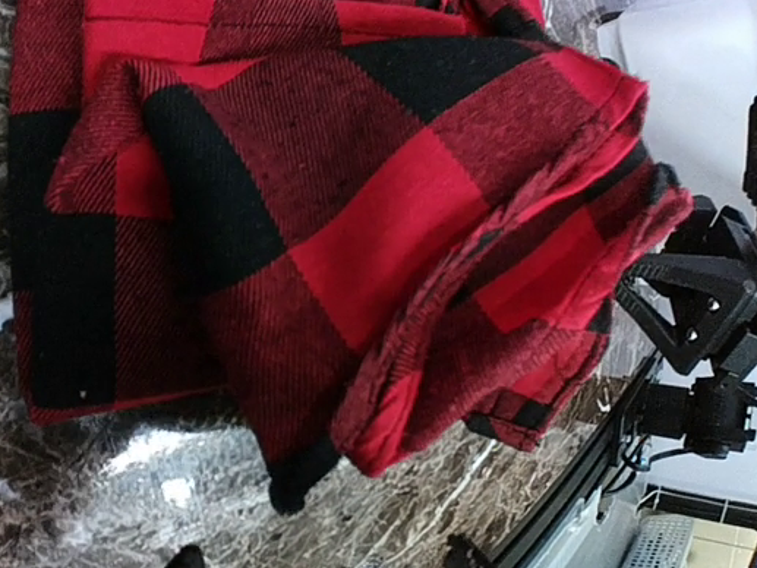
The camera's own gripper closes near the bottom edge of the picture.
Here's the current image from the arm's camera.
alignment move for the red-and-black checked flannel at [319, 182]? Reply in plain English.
0.002 metres to the left and 0.069 metres up, then it's aligned.

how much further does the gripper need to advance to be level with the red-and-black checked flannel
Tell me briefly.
Looks like 0.036 metres.

